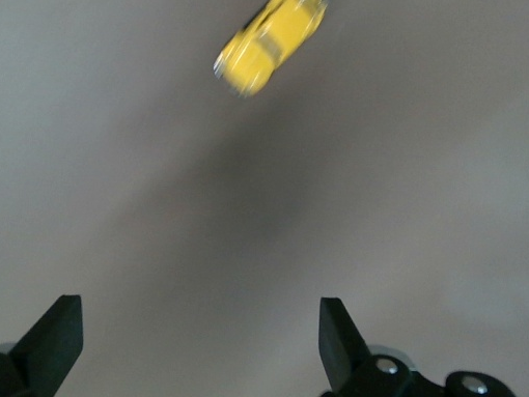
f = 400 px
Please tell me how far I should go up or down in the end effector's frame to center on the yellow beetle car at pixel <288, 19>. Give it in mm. Up: 158mm.
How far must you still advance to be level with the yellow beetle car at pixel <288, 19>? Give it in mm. Approximately 187mm.
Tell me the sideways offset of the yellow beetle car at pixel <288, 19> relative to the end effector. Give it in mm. Right: 61mm.
